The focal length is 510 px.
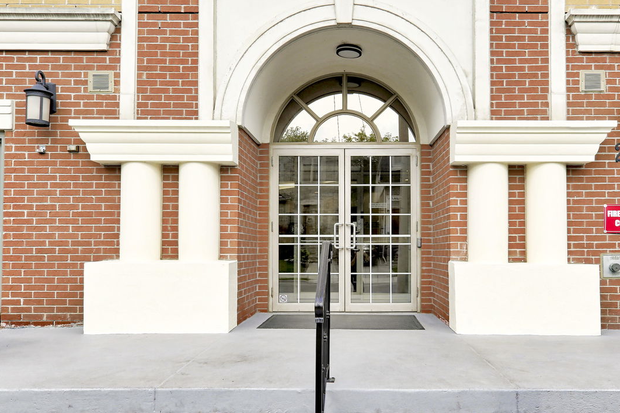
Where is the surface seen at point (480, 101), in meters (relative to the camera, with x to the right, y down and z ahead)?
(1.79, -1.10, 5.25)

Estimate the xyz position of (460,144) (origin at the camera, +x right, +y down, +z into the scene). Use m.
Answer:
(1.53, -0.63, 5.08)

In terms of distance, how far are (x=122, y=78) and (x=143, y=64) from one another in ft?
0.88

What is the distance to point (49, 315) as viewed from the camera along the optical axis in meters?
5.66

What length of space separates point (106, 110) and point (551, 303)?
500cm

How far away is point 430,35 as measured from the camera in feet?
17.5

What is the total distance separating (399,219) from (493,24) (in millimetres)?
2578

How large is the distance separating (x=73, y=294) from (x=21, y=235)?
32.2 inches

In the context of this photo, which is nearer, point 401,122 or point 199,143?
point 199,143

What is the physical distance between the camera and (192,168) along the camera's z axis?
5.39 m

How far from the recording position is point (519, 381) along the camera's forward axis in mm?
3290

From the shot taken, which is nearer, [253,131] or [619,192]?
[619,192]

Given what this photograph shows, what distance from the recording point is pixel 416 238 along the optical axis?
648cm

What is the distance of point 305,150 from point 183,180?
1872 mm

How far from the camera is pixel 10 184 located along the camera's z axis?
18.7 feet

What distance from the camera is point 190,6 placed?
18.3 feet

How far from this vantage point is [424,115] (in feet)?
21.3

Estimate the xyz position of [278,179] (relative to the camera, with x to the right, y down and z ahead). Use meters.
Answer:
(-0.40, -0.35, 6.73)

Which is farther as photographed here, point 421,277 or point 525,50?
point 421,277

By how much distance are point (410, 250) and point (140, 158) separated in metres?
3.39

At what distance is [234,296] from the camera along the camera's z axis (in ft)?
17.7
